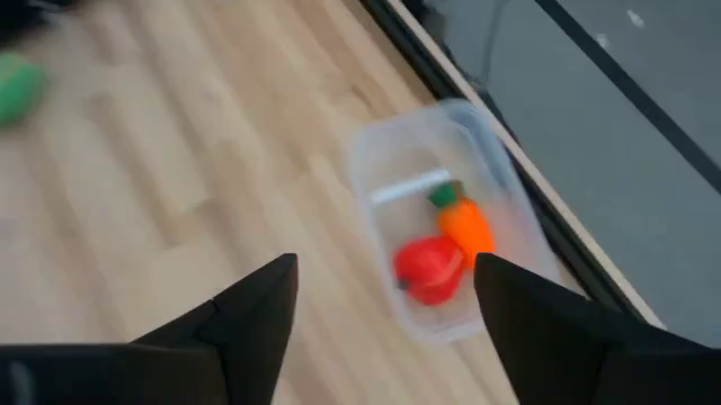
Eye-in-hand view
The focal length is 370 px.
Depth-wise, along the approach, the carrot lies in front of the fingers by 202 mm.
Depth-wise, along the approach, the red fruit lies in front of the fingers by 176 mm.
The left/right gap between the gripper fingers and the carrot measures 82 mm to the right.
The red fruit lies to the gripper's right.
